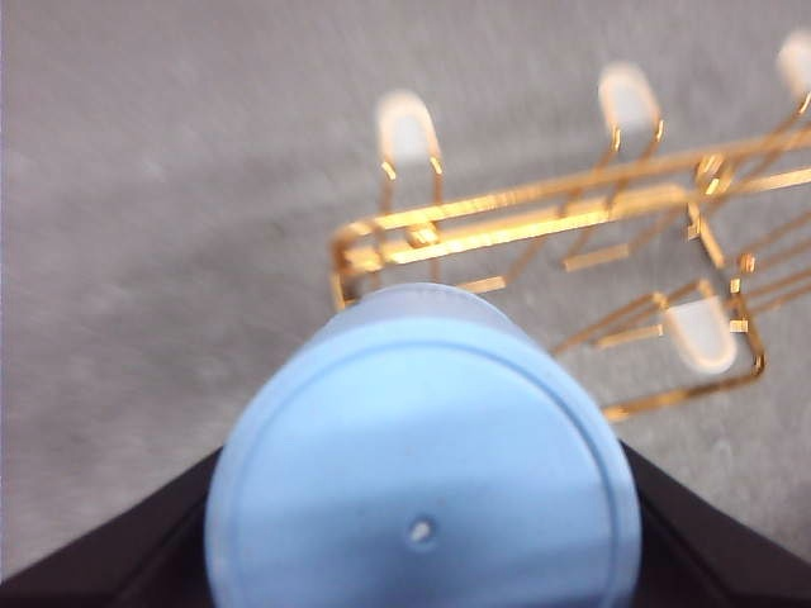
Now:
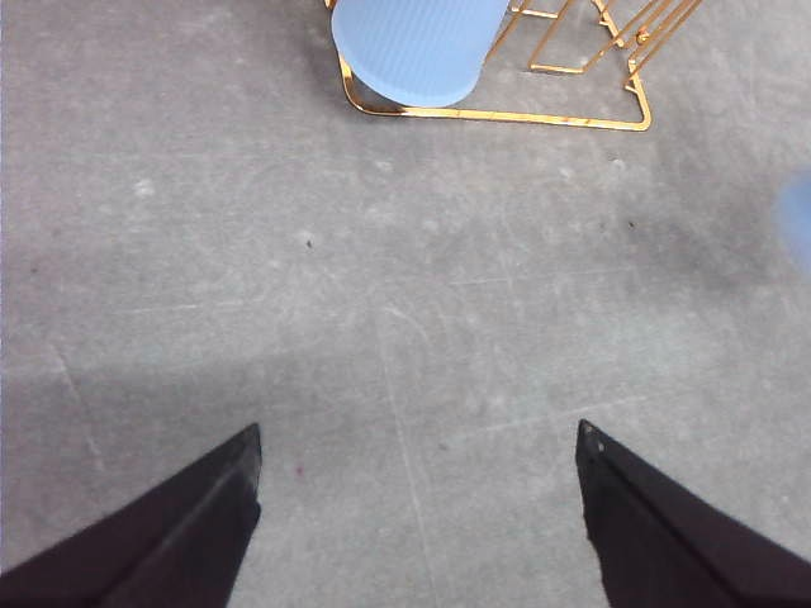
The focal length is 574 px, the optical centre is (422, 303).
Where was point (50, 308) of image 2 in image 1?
out of view
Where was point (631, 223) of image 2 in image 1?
hidden
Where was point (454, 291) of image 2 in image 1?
out of view
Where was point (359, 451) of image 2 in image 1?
out of view
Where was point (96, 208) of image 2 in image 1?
out of view
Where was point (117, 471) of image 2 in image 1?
out of view
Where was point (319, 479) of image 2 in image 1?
out of view
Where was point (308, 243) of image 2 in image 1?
out of view
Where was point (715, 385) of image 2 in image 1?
out of view
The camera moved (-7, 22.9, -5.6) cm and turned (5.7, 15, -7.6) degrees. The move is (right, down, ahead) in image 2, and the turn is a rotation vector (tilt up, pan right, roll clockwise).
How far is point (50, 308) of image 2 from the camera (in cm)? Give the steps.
In image 1: out of view, so can't triangulate
Depth ≈ 24.2 cm
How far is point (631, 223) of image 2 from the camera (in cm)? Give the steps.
In image 1: hidden, so can't triangulate
Depth ≈ 38.7 cm
